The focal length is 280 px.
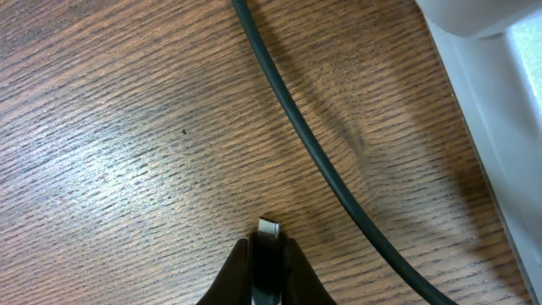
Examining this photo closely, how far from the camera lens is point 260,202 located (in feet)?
0.32

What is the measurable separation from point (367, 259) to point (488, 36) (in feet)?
0.26

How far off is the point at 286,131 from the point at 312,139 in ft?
0.04

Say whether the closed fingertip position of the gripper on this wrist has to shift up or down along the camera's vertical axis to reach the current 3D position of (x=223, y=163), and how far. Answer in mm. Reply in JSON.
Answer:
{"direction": "up", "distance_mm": 31}

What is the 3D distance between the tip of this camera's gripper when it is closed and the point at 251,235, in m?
0.009

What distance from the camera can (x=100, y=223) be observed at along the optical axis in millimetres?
103

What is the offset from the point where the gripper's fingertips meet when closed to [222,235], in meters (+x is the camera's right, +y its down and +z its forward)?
(-0.017, -0.004, 0.005)

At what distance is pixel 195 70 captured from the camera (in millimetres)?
92

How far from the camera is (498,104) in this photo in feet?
0.28

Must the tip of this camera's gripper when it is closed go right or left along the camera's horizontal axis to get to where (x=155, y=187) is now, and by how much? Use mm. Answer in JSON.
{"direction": "left", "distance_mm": 41}

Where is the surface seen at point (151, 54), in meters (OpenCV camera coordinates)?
(-0.040, -0.033, 0.092)

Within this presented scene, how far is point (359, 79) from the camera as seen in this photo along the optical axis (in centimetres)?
8.8

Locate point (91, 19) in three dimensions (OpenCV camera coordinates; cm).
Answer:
(-6.0, -4.5, 9.2)

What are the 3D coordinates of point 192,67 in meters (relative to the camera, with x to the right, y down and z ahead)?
(-0.025, -0.028, 0.092)

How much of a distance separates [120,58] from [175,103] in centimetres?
2.4

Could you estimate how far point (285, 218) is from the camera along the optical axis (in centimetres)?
9.7

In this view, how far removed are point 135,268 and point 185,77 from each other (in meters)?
0.07

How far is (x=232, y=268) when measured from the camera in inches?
2.76

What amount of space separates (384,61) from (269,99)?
3.9 centimetres

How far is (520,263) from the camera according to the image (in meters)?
0.09

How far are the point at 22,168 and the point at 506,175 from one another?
0.17 metres

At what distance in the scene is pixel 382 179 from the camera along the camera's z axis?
0.303 feet
